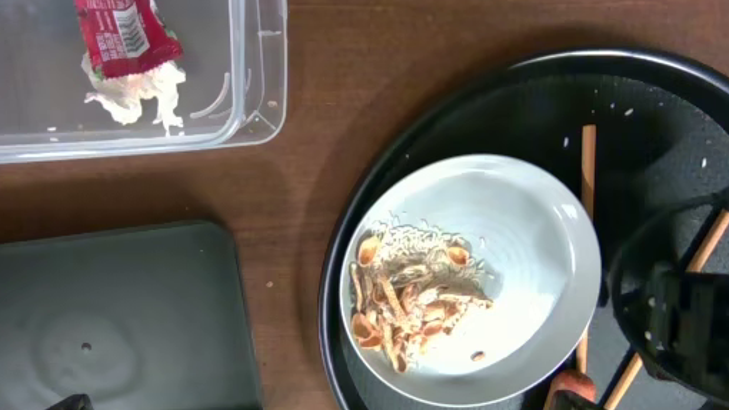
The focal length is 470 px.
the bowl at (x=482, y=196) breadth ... 186 mm
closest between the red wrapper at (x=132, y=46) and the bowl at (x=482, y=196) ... the red wrapper
